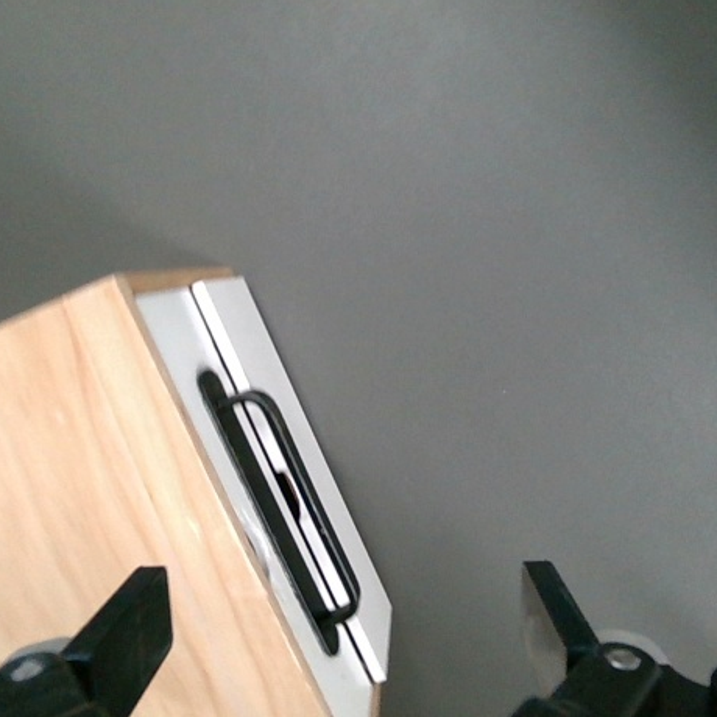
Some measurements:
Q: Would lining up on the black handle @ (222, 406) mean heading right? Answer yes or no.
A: no
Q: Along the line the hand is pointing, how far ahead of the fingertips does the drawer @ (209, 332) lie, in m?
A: Approx. 0.258 metres.
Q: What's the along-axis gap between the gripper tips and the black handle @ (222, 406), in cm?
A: 20.7 centimetres forward.
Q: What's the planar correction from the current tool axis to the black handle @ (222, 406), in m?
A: It's 0.089 metres left and 0.025 metres up.
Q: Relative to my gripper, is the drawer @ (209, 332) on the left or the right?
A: My answer: left.
